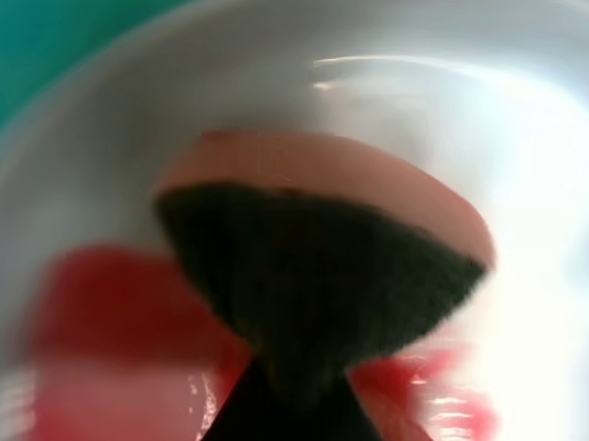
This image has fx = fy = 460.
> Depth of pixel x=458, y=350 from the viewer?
110 mm
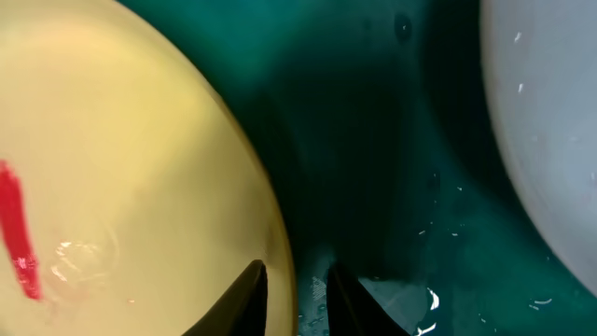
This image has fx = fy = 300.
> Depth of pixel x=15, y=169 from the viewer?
127 mm
